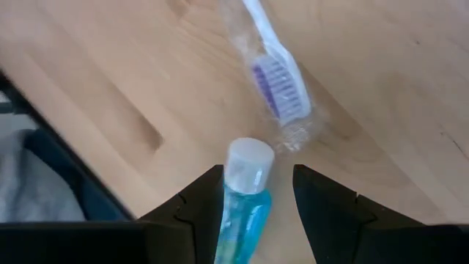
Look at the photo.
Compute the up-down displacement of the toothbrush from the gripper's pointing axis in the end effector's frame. 45 mm up
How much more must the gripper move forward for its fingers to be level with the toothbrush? 24 mm
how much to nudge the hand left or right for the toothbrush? 8 mm to the right
